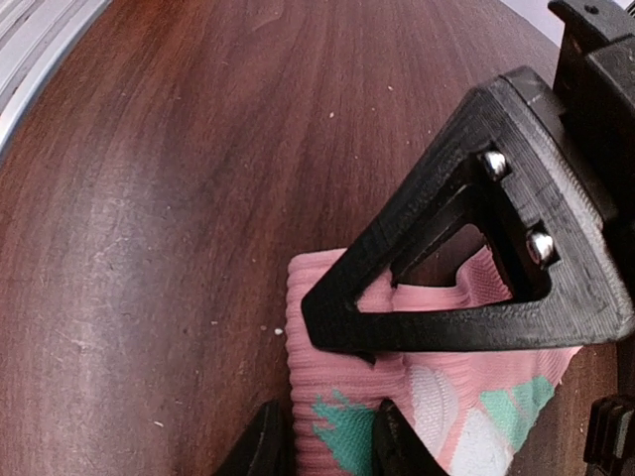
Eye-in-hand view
Q1. Point (308, 286) and point (540, 426): which is further from the camera?
A1. My answer is point (540, 426).

Q2. Give the depth of point (338, 160) relative to the camera.
A2. The depth is 14.1 centimeters.

Q3. For point (174, 63) and point (521, 112), whose distance to the camera is larger?
A3. Point (174, 63), it's more distant.

Q4. Am I right that point (317, 86) is closer to the camera than point (204, 392), or not? True or false?
A4. false

Q5. Determine the distance from point (338, 160) to point (204, 392).
A5. Estimated: 10.4 centimeters.

